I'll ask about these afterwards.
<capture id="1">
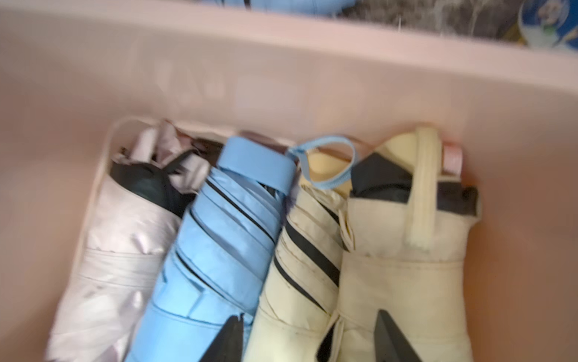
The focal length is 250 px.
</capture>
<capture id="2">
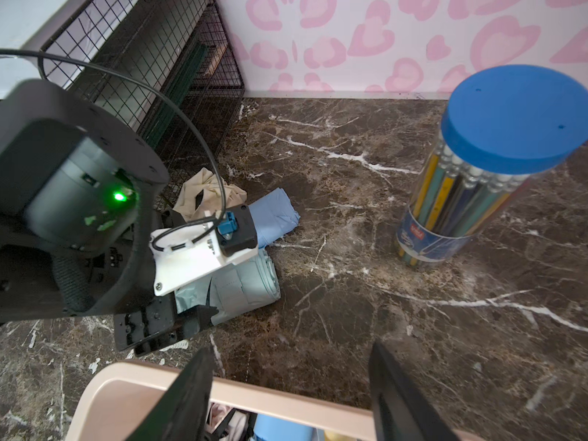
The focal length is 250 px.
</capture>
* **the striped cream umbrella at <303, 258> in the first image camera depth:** 146 mm.
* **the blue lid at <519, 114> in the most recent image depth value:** 148 mm.
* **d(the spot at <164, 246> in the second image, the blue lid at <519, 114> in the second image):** 250 mm.
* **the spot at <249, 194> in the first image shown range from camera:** 164 mm.
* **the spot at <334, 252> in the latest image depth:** 344 mm.
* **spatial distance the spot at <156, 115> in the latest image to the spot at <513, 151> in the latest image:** 376 mm.
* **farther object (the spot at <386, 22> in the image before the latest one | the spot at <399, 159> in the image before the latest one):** The spot at <386, 22> in the image before the latest one.
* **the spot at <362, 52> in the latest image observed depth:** 423 mm.
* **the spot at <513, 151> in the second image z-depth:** 140 mm.
